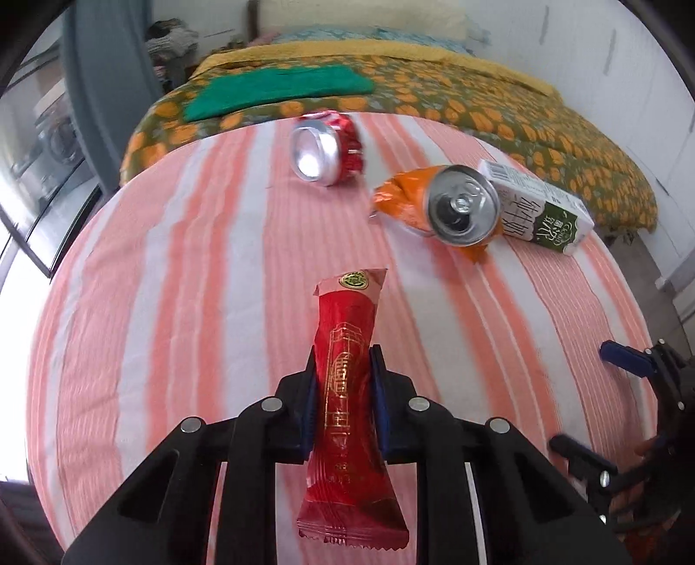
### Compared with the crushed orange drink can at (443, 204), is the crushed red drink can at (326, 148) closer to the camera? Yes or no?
no

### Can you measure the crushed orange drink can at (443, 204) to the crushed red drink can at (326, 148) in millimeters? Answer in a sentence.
The crushed orange drink can at (443, 204) and the crushed red drink can at (326, 148) are 98 mm apart.

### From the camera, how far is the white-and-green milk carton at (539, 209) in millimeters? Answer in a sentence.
In this image, the depth of the white-and-green milk carton at (539, 209) is roughly 165 mm.

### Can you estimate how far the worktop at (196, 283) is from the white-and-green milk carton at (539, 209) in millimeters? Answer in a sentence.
A string stretched from the white-and-green milk carton at (539, 209) to the worktop at (196, 283) would measure 264 mm.

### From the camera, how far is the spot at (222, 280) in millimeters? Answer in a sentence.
From the lens, the spot at (222, 280) is about 162 mm away.

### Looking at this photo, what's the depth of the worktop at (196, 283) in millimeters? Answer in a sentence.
In camera coordinates, the worktop at (196, 283) has a depth of 161 mm.

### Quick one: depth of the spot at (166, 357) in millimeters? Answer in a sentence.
The distance from the camera to the spot at (166, 357) is 132 mm.

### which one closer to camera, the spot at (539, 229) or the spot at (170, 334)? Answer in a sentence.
Of the spot at (170, 334) and the spot at (539, 229), the one nearer the lens is the spot at (170, 334).

